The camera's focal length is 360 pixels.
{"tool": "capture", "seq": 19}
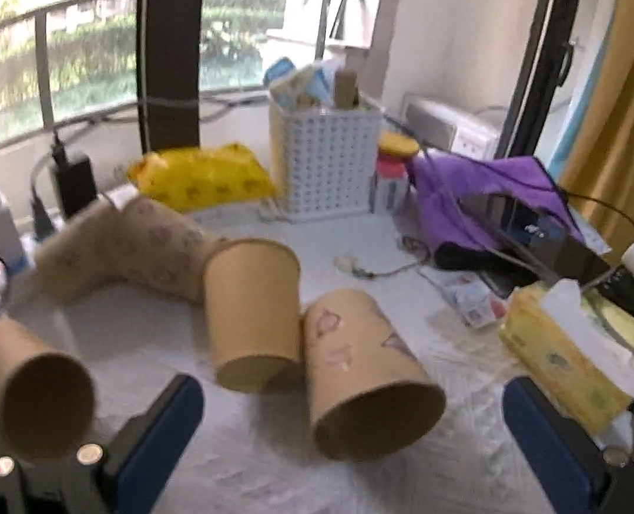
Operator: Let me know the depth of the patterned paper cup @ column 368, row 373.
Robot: 0.151 m
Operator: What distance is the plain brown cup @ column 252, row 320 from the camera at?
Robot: 0.194 m
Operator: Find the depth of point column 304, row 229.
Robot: 0.352 m
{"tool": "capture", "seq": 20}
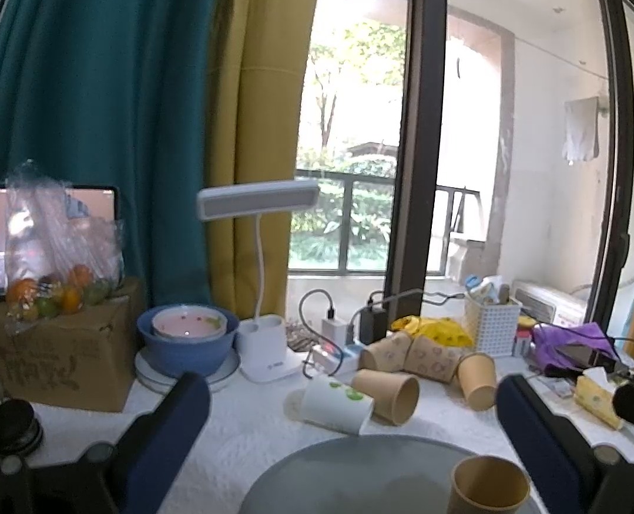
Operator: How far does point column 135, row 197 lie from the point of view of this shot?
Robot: 0.561 m
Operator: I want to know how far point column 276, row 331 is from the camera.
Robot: 0.598 m
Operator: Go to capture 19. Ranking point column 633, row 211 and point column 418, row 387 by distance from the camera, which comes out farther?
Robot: point column 633, row 211
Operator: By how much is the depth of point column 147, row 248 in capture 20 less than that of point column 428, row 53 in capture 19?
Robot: 1.335 m
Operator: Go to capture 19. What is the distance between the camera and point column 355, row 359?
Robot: 0.161 m
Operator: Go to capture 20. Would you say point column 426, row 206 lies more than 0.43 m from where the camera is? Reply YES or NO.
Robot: YES
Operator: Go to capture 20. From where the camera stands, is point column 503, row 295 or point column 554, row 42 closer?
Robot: point column 503, row 295
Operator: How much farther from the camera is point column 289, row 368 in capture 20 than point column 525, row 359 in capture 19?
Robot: 0.353 m
